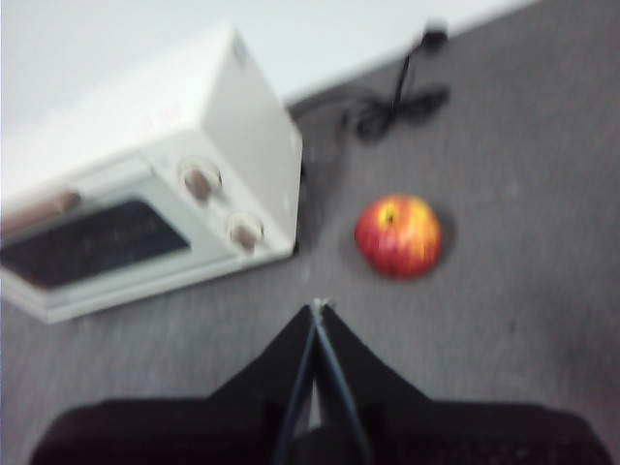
How distant is the surface at column 104, row 164 from the surface at column 486, row 434? A rough figure will do. Best guess: 391 millimetres.
How distant is the surface at column 579, row 248 from the surface at column 158, row 232? A rough figure will do. Best guess: 386 millimetres.
How distant is the surface at column 114, row 234 from the surface at column 319, row 309? A rough figure will do. Best guess: 394 millimetres.
Which is farther out, the surface at column 579, row 248 or the surface at column 114, row 234? The surface at column 114, row 234 sits farther back.
How far away does the surface at column 104, row 164 sit from the point where this was shot? A rough figure will do. That's 376 millimetres.
Depth check: which is nearer the camera, the surface at column 158, row 232 or the surface at column 486, row 434? Looks like the surface at column 486, row 434.
